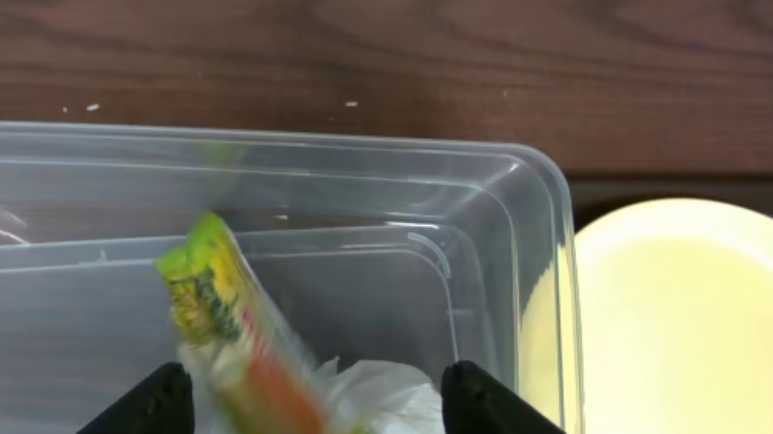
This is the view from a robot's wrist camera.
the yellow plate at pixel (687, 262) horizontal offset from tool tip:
right: 19.9 cm
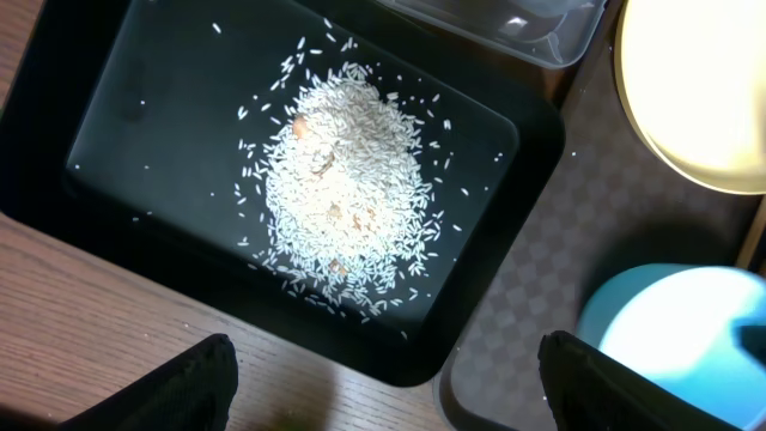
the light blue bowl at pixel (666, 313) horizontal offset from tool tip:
right: 18.9 cm
